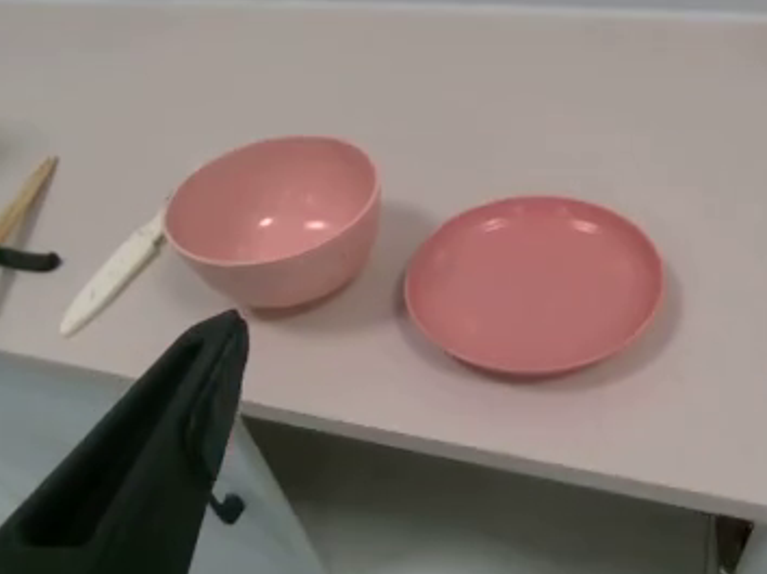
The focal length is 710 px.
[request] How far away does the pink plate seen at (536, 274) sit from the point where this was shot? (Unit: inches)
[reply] 19.2 inches.
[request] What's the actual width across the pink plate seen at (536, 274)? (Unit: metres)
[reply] 0.168 metres.
